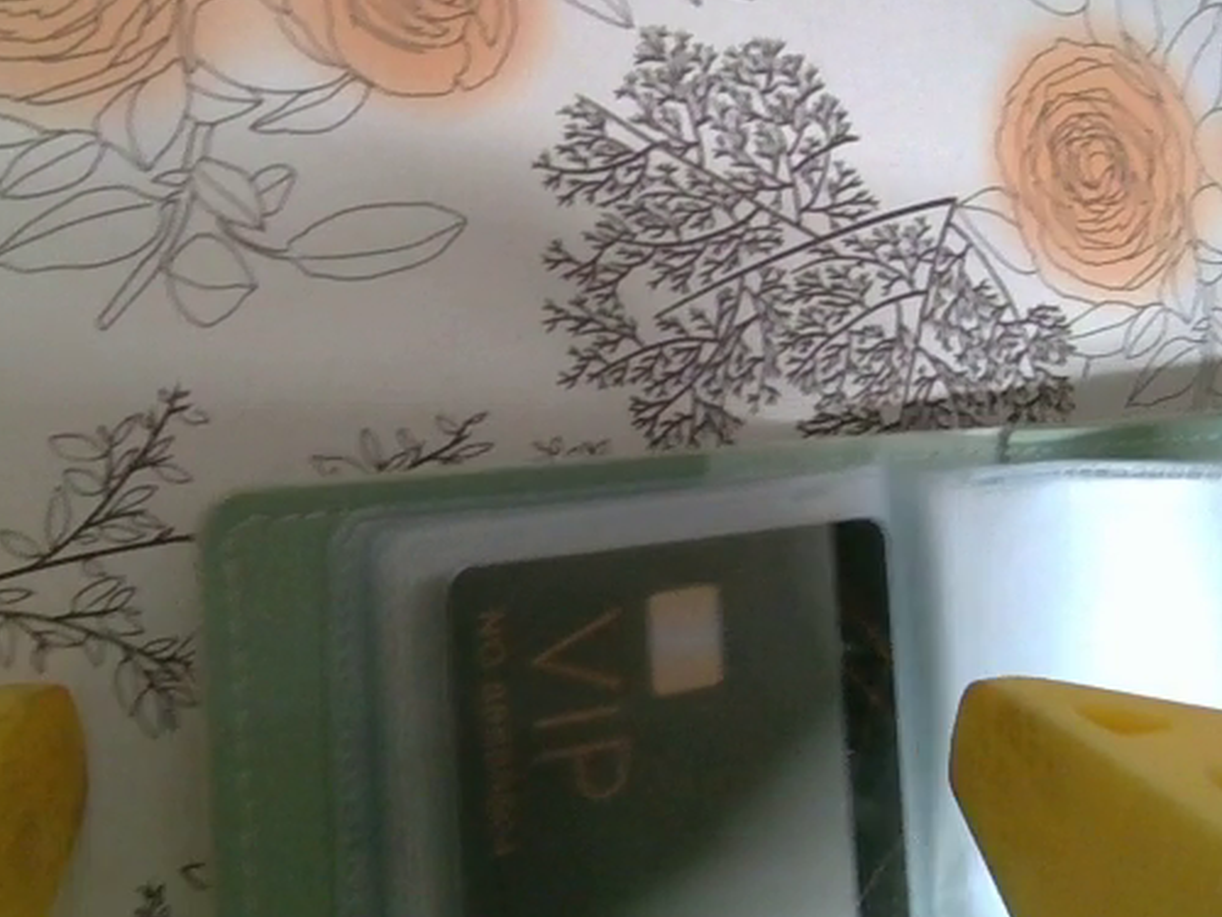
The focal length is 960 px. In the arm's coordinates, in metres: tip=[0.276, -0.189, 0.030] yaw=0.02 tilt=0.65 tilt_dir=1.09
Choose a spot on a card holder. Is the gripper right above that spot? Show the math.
Card holder: at (272, 759)
Where the gripper would land: (504, 683)
Offset right in the picture ≈ -0.025 m
Offset up in the picture ≈ -0.005 m
Picture right, in the arm's axes = (cos(yaw), sin(yaw)) = (cos(0.02), sin(0.02)) = (1.000, 0.020)
Picture up, in the arm's axes = (-sin(yaw), cos(yaw)) = (-0.020, 1.000)
Move = offset right * picture right + offset up * picture up = -0.025 * (1.000, 0.020) + (-0.005) * (-0.020, 1.000) = (-0.025, -0.005) m
Target = tip + move = (0.276, -0.189) + (-0.025, -0.005) = (0.251, -0.194) m
Length of the move = sqrt((-0.025)^2 + (-0.005)^2) = 0.025 m
Lined up (within 0.02 m)? 0.025 >= 0.02, so no
